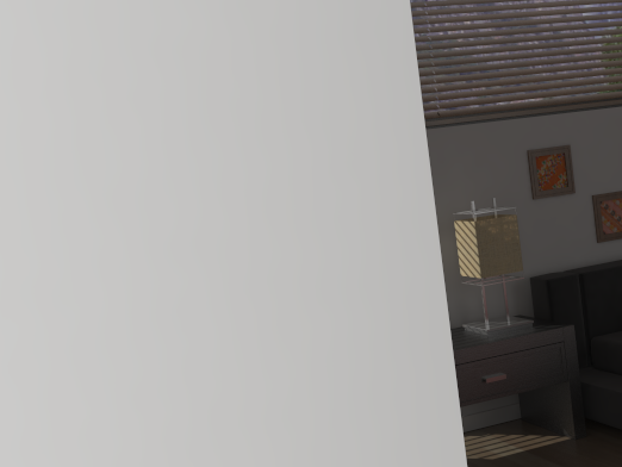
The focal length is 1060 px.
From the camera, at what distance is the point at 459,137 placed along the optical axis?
4106 millimetres

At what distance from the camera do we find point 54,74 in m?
0.41

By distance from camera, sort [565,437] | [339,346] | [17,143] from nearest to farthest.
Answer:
[17,143] < [339,346] < [565,437]

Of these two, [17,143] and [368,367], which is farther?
[368,367]

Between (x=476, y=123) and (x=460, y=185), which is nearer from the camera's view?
(x=460, y=185)

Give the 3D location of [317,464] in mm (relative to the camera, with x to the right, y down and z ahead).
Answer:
(3, 97, 448)

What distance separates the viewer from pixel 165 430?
0.43m

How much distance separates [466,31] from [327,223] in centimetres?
417

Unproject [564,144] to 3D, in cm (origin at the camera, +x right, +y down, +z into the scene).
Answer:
(104, -37, 426)

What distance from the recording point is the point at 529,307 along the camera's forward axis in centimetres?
422

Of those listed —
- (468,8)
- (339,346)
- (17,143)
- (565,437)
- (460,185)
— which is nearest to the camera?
(17,143)

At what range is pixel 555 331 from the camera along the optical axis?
148 inches

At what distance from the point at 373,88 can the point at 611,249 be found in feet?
13.4

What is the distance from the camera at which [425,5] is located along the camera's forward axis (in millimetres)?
4419

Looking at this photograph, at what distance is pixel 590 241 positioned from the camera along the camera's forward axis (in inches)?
170

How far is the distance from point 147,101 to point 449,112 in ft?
13.3

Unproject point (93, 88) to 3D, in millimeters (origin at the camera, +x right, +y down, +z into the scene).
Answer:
(-82, -55, 416)

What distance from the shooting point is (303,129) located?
0.44 metres

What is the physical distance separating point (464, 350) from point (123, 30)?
3.31m

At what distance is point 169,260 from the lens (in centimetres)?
43

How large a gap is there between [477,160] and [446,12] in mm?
682

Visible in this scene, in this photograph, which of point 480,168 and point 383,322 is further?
point 480,168

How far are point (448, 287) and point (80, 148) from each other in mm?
3750
